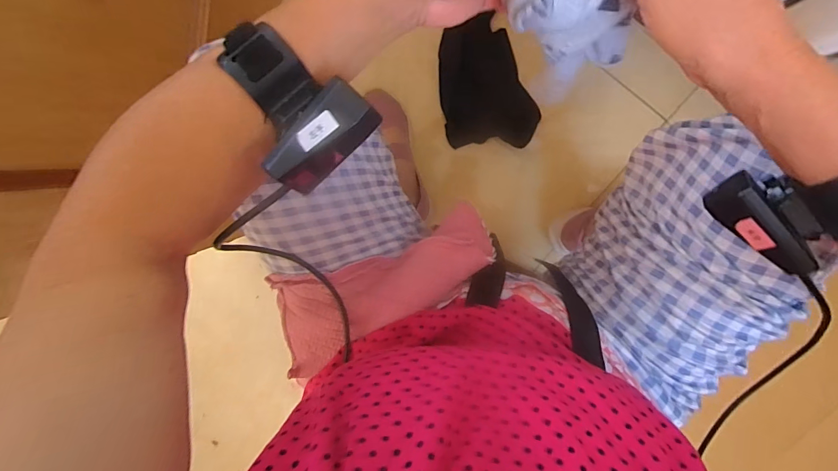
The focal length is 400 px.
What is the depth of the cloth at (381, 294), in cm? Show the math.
Endpoints: (282, 330), (494, 253)
Actual size ≈ 21.8 cm
Size in the image = sqrt((494 - 282)^2 + (330 - 253)^2) = 226 px
Depth = focal length * actual size / size in the image = 400 * 21.8 / 226 = 38.6 cm
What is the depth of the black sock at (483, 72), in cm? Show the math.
Endpoints: (487, 11), (487, 140)
Actual size ≈ 22.1 cm
Size in the image = 140 - 11 = 129 px
Depth = focal length * actual size / size in the image = 400 * 22.1 / 129 = 68.5 cm
